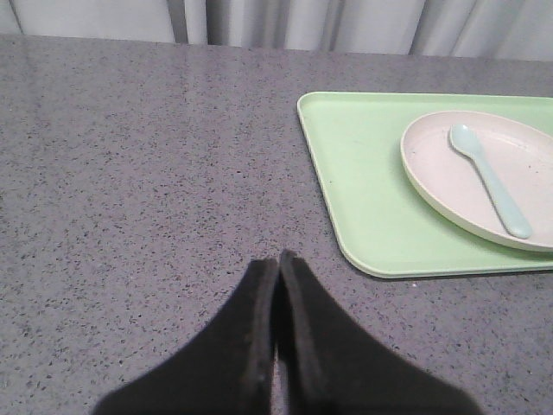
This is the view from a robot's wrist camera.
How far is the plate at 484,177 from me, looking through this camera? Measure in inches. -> 16.6in
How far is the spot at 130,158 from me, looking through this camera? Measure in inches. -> 16.0in
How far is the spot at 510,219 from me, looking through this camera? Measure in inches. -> 15.0in
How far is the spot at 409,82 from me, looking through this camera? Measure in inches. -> 22.9in
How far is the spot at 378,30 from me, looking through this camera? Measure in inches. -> 24.7in
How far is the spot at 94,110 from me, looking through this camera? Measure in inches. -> 17.9in
